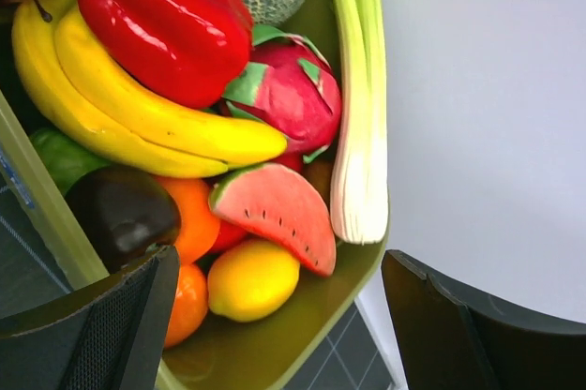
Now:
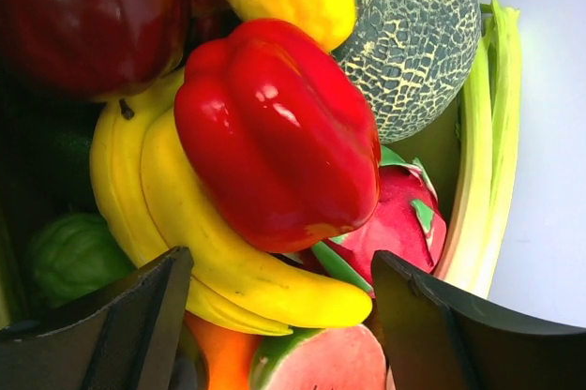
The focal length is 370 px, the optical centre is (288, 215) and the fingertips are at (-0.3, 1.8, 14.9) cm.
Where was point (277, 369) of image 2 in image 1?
[226, 189]
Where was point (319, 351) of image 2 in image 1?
[260, 182]
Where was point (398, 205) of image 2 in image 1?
[289, 68]
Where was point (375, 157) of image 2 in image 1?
[246, 23]
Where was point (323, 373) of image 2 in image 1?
[268, 202]
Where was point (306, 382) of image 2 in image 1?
[254, 205]
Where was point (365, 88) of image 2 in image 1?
out of view
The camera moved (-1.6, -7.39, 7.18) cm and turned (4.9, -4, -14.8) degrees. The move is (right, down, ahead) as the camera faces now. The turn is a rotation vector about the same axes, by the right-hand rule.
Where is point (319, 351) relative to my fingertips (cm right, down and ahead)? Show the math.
In image 1: (260, 182)
Lens distortion: small
Corrected for the turn = (260, 182) rotated by (-4.9, 4, 14.8) degrees = (291, 211)
Shift in y = 211 - 351 = -140 px
Pixels from centre = 211 - 215 = -4 px
Depth = (focal length × move down - pixels from centre × move ahead) / shift = (370 × (-7.39) - (-4) × 7.18) / (-140) = (-2734.3 - (-28.72)) / (-140) = -2705.58 / (-140) = 19.3 cm
Right of the camera = (x - centre x) × depth / focal length = (319 - 288) × 19.3 / 370 = 1.6 cm
Down from the camera = (y - centre y) × depth / focal length = (351 - 215) × 19.3 / 370 = 7.1 cm
Offset = (right, down, depth) - fingertips = (1.6, 7.1, 19.3) - (-0.3, 1.8, 14.9) = (1.9, 5.3, 4.4) cm
Between the fingers? no
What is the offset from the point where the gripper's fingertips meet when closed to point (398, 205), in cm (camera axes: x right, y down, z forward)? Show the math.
In image 1: (289, 68)
Lens distortion: small
Corrected for the turn = (289, 68) rotated by (-4.9, 4, 14.8) degrees = (347, 111)
Shift in y = 111 - 205 = -94 px
Pixels from centre = 111 - 215 = -104 px
Depth = (focal length × move down - pixels from centre × move ahead) / shift = (370 × (-7.39) - (-104) × 7.18) / (-94) = (-2734.3 - (-746.72)) / (-94) = -1987.58 / (-94) = 21.1 cm
Right of the camera = (x - centre x) × depth / focal length = (398 - 288) × 21.1 / 370 = 6.3 cm
Down from the camera = (y - centre y) × depth / focal length = (205 - 215) × 21.1 / 370 = -0.6 cm
Offset = (right, down, depth) - fingertips = (6.3, -0.6, 21.1) - (-0.3, 1.8, 14.9) = (6.6, -2.4, 6.2) cm
Between the fingers? no
